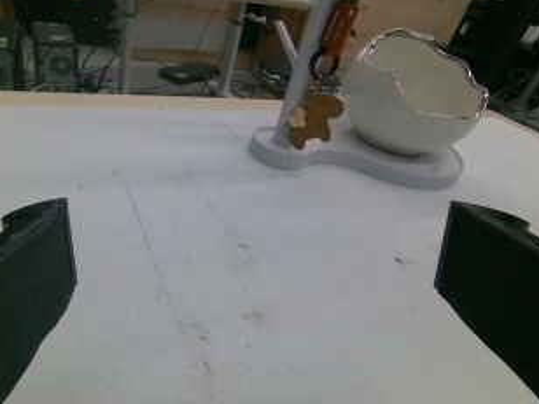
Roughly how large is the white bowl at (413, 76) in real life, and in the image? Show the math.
Actual span ≈ 12.6 cm
Edge pixels: (357, 56), (462, 137)
Span in the image = √((462 - 357)² + (137 - 56)²) = 133 px
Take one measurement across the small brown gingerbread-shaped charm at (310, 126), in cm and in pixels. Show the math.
Actual span ≈ 5.5 cm
Edge pixels: (299, 150), (326, 93)
Span in the image = √((326 - 299)² + (150 - 93)²) = 63 px
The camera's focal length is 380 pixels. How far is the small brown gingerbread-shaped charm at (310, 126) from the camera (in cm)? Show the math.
Depth = focal length · actual span / span in the image = 380 · 5.5 / 63 = 33.2 cm
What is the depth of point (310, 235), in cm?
27.5
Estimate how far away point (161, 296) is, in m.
0.20
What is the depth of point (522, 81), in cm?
323.6
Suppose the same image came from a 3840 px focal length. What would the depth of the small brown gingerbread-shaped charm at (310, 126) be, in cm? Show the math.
Depth = focal length · actual span / span in the image = 3840 · 5.5 / 63 = 335.2 cm
